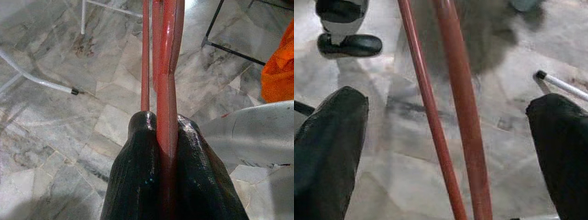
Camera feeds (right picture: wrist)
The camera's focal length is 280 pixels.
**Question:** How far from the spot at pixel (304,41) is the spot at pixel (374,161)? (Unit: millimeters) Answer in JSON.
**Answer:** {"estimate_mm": 420}

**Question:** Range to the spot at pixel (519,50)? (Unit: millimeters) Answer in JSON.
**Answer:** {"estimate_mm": 984}

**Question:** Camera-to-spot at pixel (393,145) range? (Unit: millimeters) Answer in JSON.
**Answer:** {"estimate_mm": 836}

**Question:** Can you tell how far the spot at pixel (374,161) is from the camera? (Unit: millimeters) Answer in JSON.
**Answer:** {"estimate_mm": 819}

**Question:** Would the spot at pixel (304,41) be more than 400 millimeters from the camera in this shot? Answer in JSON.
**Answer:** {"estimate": true}

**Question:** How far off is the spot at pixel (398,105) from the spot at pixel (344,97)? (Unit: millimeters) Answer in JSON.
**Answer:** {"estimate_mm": 771}

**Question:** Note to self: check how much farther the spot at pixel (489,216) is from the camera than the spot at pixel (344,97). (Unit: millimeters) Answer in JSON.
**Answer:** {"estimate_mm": 37}

